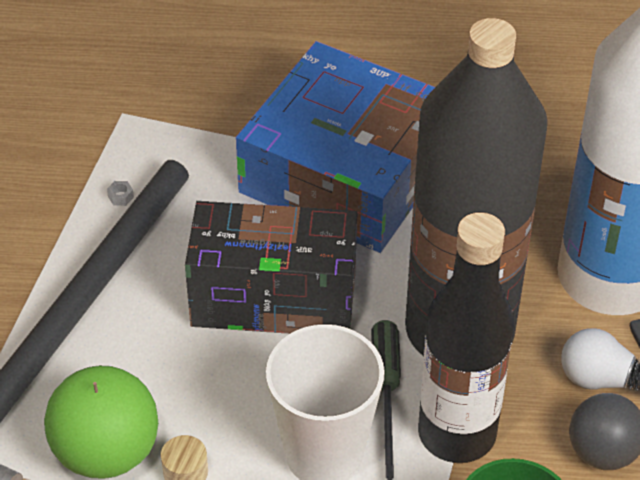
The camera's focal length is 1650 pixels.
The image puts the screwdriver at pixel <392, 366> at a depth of 1.26 m.
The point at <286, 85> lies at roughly 1.39 m from the camera.
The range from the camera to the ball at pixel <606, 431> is 1.19 m.
